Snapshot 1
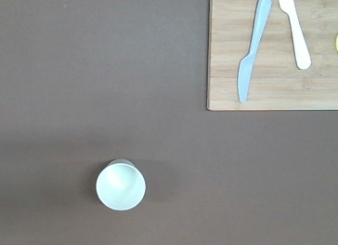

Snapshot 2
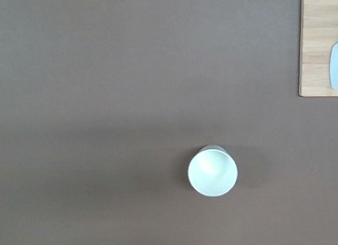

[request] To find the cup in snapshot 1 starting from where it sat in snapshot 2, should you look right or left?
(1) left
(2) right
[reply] 1
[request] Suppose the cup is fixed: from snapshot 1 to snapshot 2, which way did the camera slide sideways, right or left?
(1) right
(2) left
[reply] 2
